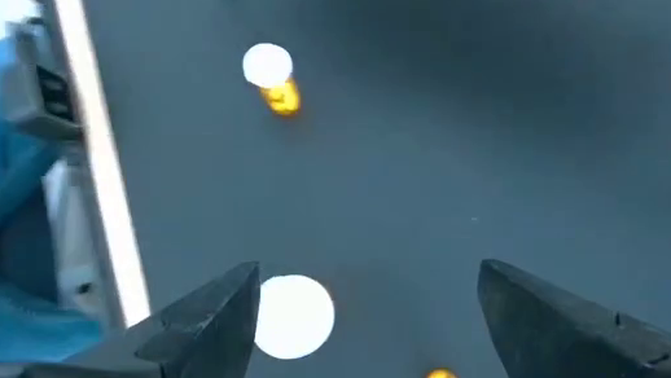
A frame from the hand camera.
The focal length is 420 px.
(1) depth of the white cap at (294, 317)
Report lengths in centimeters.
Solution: 23.0
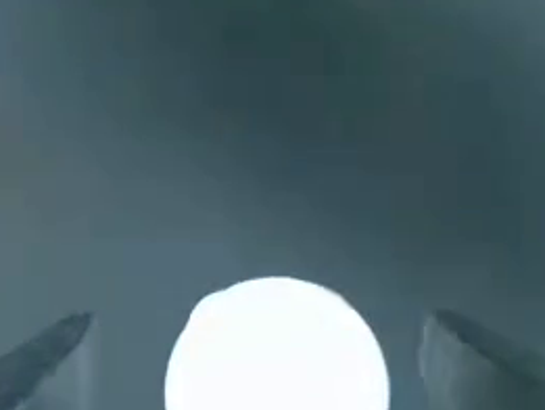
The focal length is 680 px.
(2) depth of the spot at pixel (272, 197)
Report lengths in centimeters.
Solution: 22.2
